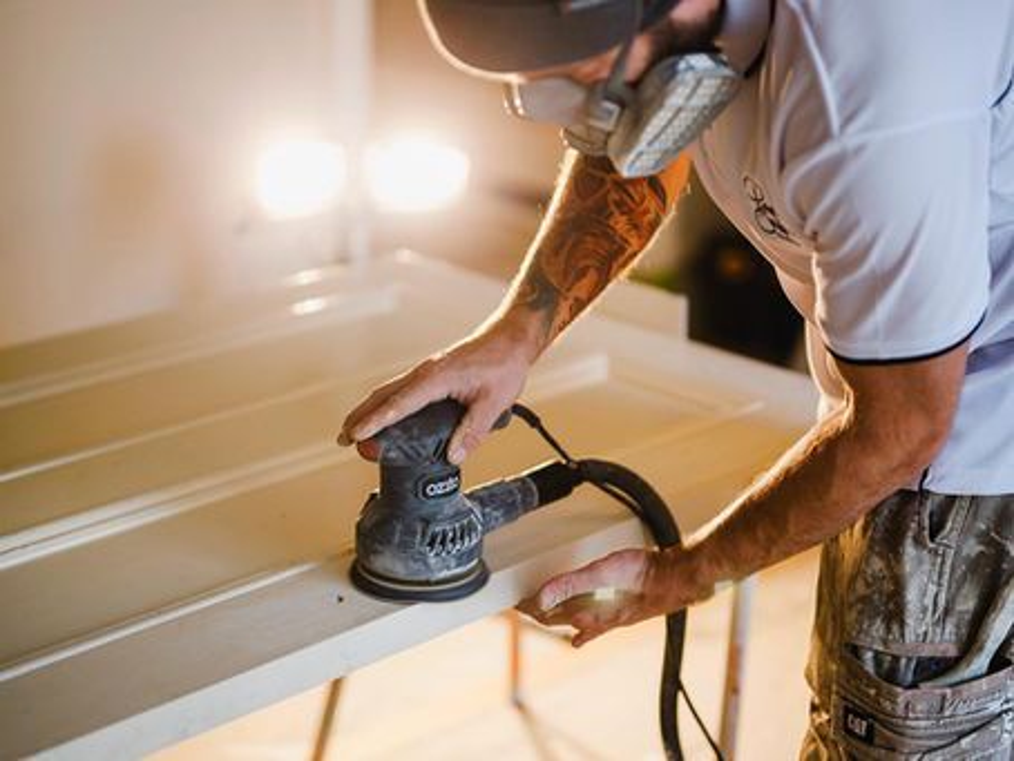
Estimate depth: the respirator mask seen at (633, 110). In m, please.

2.0

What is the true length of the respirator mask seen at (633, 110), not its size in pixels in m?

0.2

